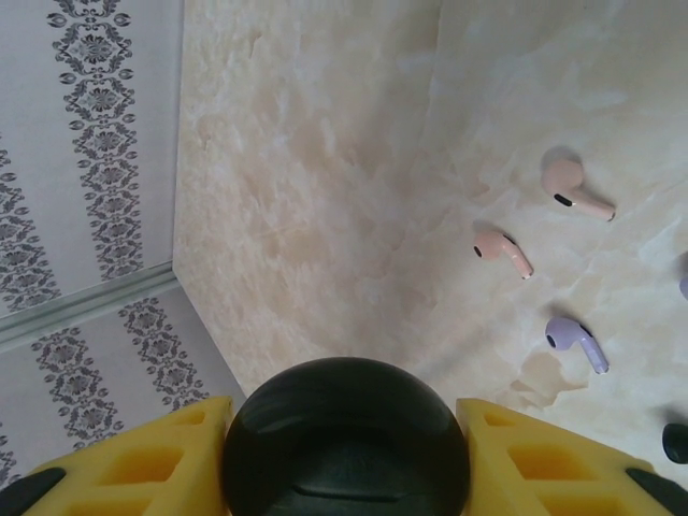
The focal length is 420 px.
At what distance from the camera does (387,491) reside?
74 millimetres

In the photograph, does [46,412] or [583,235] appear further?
[46,412]

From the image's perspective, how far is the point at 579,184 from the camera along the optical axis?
6.99 inches

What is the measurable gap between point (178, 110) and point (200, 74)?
10.8 cm

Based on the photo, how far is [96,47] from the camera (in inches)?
16.28

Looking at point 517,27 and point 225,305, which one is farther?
point 225,305

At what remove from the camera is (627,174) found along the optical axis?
165 mm

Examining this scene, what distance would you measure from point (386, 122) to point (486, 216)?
83 mm

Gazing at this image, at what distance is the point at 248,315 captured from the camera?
1.764 ft

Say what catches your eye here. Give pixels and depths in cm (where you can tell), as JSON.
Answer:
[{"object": "purple earbud", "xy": [564, 332], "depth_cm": 19.7}, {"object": "black earbud", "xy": [674, 441]}]

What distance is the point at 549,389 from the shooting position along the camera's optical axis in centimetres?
22.8

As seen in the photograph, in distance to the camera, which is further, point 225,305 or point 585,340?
point 225,305

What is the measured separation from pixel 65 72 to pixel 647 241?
1.652 feet

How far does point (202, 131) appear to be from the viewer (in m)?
0.46

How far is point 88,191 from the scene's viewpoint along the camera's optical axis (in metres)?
0.55

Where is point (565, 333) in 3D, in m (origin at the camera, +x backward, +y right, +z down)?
(-0.197, 0.104, 0.033)

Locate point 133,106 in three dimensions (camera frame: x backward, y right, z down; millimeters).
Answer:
(-490, -246, -182)

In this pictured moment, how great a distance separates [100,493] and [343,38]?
0.853 ft
